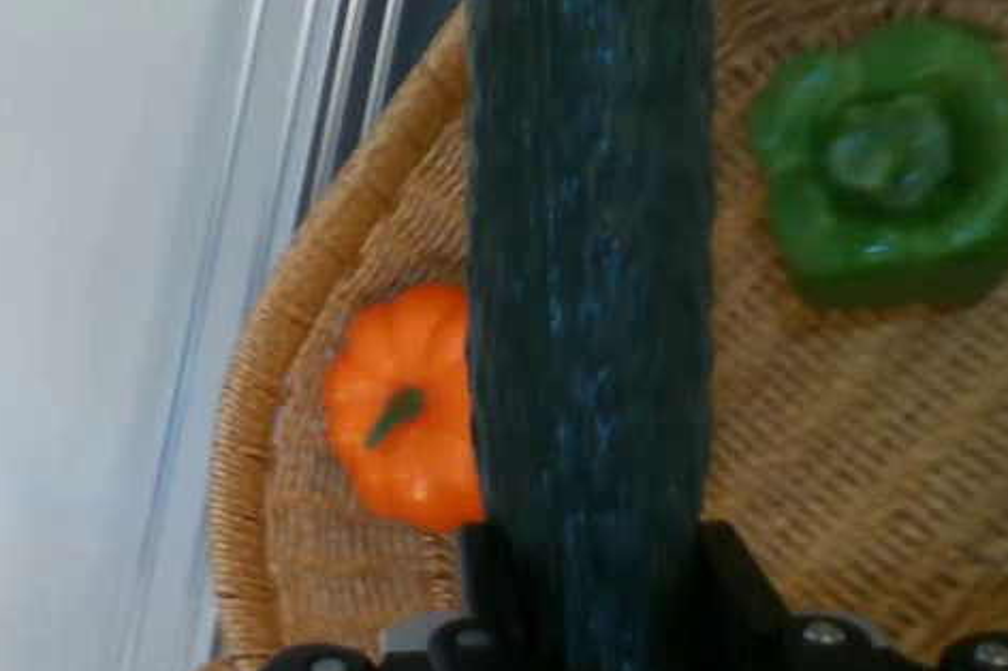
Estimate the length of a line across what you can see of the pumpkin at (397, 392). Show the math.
True span ≈ 7.7 cm
Opposite edges: (391, 300), (407, 524)
Apparent span = √((407 − 391)² + (524 − 300)²) = 225 px
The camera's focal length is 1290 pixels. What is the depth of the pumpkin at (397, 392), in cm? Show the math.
Distance from the camera = focal length × true span / apparent span = 1290 × 7.7 / 225 = 44.1 cm
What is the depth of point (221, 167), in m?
0.593
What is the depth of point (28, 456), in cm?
56.7
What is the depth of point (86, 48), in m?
0.564
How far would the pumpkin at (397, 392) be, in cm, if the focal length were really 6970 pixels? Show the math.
Distance from the camera = focal length × true span / apparent span = 6970 × 7.7 / 225 = 238.5 cm
